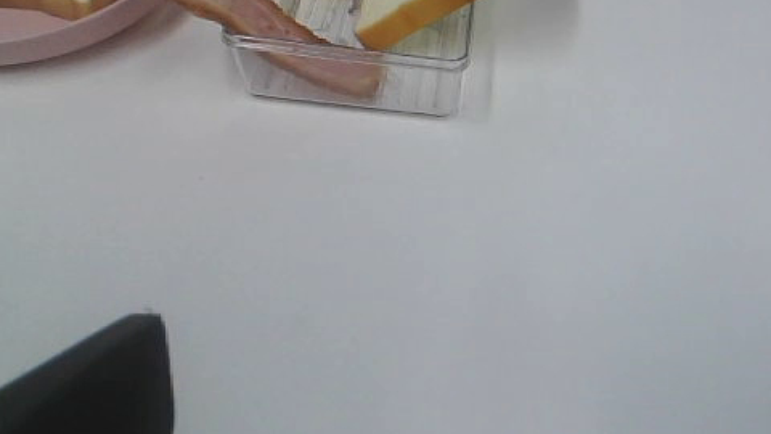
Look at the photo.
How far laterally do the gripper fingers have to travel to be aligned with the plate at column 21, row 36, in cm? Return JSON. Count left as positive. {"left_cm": 26.5}
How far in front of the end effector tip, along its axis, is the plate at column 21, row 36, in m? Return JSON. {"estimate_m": 0.362}
